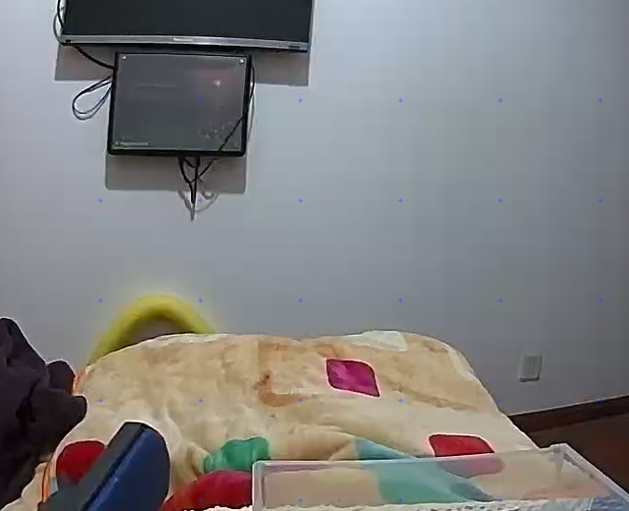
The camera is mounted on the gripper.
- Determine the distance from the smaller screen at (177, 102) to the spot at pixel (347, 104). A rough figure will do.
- 0.5 meters.
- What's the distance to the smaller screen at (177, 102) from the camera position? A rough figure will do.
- 1.5 meters.
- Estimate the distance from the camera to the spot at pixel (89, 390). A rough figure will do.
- 0.8 meters.
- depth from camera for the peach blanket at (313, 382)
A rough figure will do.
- 0.9 meters.
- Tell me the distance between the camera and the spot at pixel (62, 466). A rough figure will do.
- 0.7 meters.
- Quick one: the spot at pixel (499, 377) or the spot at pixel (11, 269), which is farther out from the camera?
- The spot at pixel (499, 377).
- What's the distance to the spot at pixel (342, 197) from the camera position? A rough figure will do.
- 1.7 meters.
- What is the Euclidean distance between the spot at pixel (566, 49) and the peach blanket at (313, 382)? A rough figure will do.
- 1.6 meters.
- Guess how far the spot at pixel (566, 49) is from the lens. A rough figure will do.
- 1.8 meters.
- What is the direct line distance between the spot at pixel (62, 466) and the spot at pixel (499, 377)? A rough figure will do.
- 1.6 meters.
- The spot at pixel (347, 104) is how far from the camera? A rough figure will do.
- 1.7 meters.
